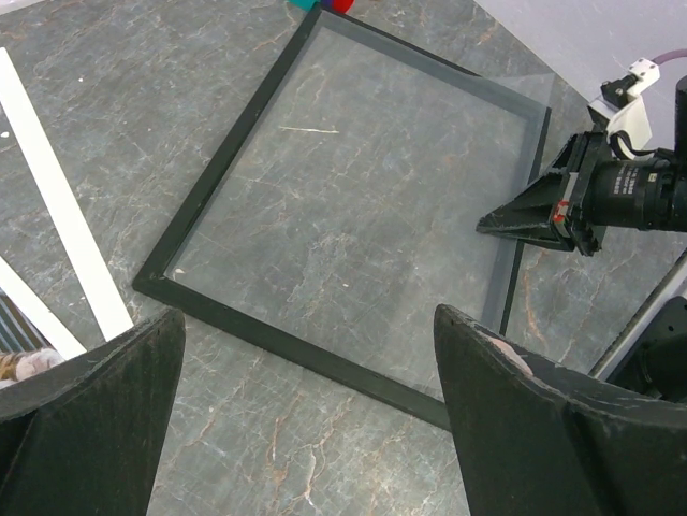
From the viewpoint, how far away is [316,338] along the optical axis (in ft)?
1.407

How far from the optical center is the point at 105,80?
48.7 centimetres

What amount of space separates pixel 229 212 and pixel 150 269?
95 millimetres

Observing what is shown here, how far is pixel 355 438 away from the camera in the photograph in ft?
1.318

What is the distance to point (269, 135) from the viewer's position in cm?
50.9

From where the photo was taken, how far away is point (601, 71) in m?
0.671

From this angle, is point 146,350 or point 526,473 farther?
point 146,350

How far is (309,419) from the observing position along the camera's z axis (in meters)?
0.398

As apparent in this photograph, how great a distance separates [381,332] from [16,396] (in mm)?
385

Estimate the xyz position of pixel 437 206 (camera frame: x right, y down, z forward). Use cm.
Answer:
(10.3, -5.7, 52.5)

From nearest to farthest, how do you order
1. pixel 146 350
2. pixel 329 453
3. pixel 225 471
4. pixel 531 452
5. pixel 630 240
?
pixel 531 452
pixel 146 350
pixel 225 471
pixel 329 453
pixel 630 240

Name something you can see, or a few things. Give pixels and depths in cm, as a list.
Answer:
- white mat (55, 204): 41.7 cm

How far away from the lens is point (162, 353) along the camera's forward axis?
12.3 centimetres

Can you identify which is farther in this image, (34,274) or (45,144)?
(45,144)

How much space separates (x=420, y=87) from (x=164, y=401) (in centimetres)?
55.6

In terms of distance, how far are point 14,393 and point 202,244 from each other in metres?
0.370

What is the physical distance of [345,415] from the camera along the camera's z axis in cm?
40.7

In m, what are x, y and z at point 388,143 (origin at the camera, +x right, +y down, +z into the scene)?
(0.051, -0.133, 0.545)
